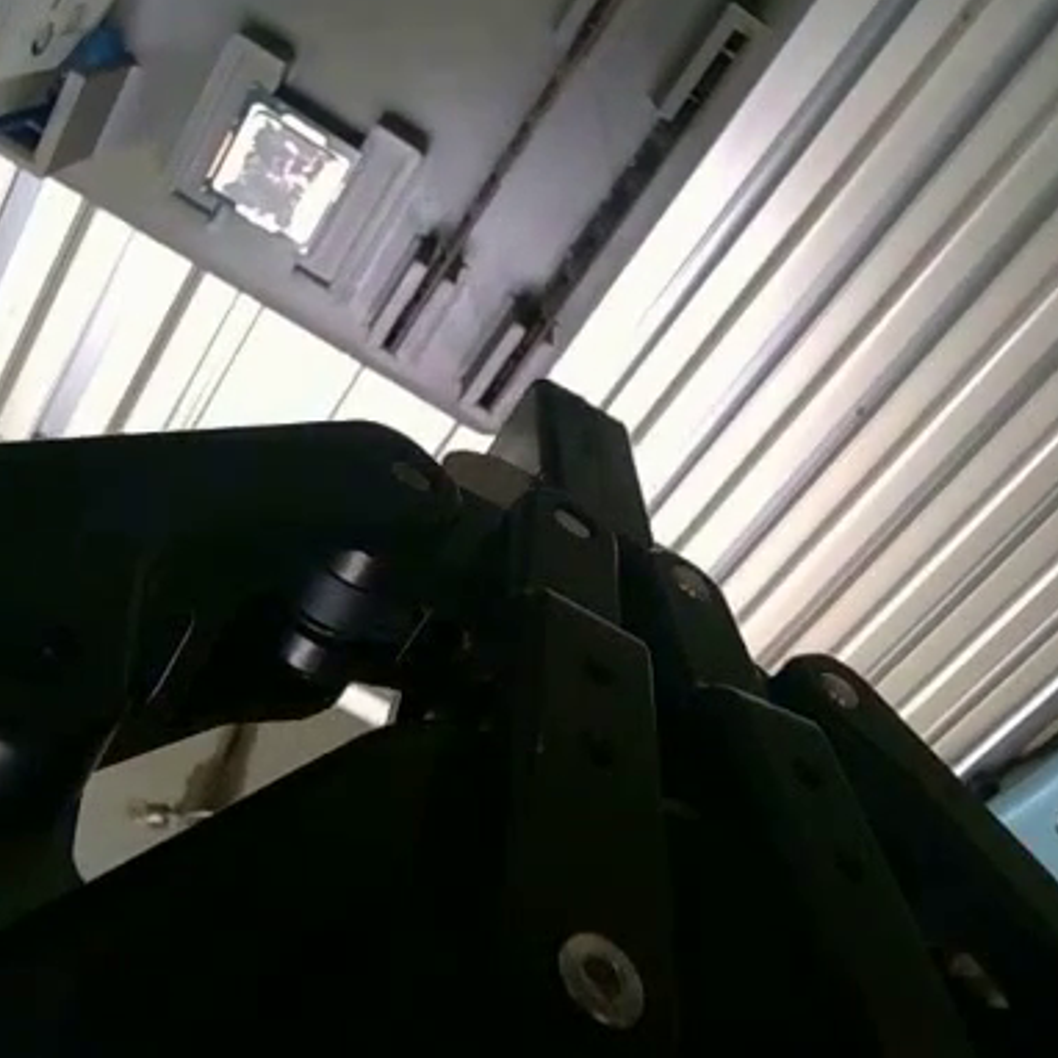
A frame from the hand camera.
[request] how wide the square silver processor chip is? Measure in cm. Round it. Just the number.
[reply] 4
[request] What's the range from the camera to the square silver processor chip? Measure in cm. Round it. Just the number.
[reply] 33
